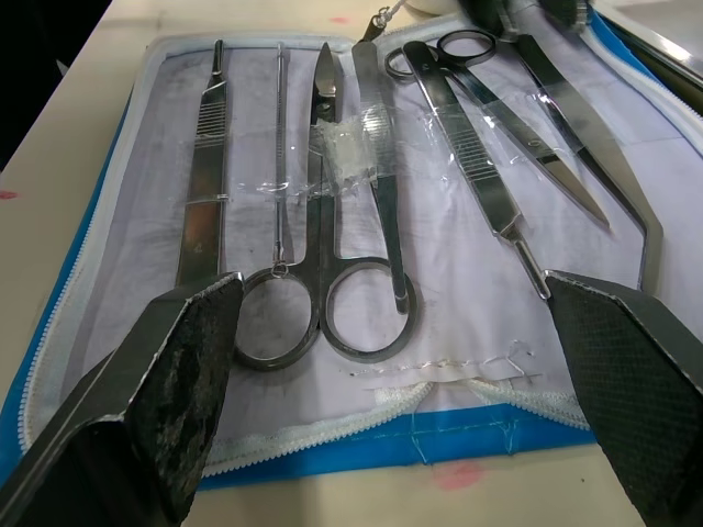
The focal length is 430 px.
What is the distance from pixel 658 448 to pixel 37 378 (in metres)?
0.109

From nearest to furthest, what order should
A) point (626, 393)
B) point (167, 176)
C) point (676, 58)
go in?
1. point (626, 393)
2. point (167, 176)
3. point (676, 58)

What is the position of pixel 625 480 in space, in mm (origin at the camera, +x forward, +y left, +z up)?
(71, -46, -37)

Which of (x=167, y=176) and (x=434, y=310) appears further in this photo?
(x=167, y=176)

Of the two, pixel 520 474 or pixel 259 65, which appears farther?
pixel 259 65

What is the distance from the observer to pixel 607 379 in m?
0.074

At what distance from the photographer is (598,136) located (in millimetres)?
130

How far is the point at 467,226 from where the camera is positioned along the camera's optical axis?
11.0 centimetres

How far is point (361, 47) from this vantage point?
168mm

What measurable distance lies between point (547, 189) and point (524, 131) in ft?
0.087

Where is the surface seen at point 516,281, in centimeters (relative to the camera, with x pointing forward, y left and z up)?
(10.0, -3.9, -0.5)

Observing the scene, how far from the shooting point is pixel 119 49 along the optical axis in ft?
0.589

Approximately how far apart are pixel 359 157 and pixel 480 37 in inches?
3.56

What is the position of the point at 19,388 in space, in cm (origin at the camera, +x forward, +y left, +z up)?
(8.5, 6.6, -2.6)

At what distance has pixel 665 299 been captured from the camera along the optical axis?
0.307 ft

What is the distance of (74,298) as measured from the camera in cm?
9.7

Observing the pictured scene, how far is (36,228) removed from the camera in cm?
11.2

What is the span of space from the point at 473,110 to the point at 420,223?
5.6 centimetres

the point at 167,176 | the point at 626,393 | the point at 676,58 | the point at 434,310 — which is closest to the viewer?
the point at 626,393

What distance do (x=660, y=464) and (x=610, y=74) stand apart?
140mm

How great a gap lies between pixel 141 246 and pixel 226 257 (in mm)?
22

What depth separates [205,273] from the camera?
0.340ft

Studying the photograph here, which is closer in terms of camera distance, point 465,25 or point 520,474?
point 520,474
